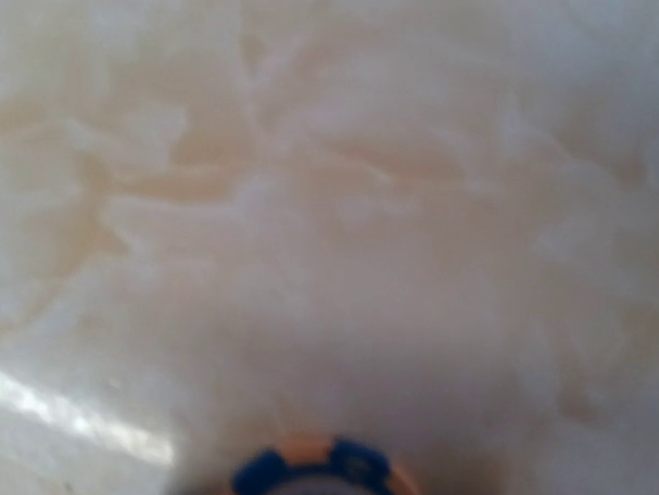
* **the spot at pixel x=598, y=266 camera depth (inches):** 3.6
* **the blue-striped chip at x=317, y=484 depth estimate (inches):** 3.6
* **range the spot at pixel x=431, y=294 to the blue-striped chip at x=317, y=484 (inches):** 1.5
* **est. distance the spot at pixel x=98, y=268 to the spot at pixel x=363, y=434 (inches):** 2.2
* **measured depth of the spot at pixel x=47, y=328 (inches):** 3.7
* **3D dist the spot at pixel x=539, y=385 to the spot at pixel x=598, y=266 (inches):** 0.9
